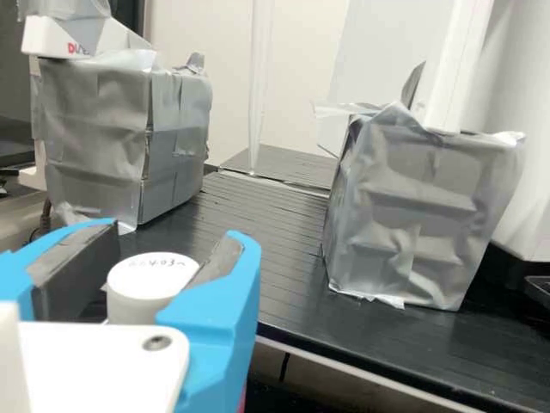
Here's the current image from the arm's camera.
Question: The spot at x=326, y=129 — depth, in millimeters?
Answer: roughly 516 mm

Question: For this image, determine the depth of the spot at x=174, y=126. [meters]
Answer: roughly 0.287 m

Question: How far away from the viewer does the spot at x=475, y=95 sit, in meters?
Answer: roughly 0.282 m

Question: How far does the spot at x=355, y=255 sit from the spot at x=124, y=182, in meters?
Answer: roughly 0.170 m

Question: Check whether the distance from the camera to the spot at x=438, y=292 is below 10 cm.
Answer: nope

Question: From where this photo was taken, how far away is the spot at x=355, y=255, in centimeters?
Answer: roughly 23.7 cm

